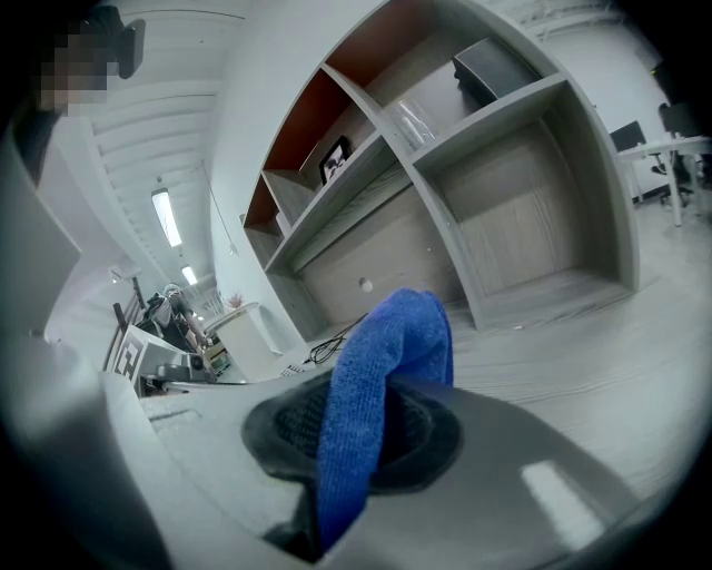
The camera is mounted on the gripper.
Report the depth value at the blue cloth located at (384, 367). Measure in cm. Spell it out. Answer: eight centimetres
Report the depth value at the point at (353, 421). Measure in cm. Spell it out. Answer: six centimetres
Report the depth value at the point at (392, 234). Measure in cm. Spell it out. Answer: forty centimetres
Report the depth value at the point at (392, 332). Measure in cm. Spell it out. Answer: nine centimetres
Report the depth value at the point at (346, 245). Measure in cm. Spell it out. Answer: fifty centimetres
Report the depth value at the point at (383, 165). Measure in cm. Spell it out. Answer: twenty-nine centimetres
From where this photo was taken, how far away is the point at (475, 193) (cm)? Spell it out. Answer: twenty-six centimetres
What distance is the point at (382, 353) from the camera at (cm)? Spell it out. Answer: eight centimetres
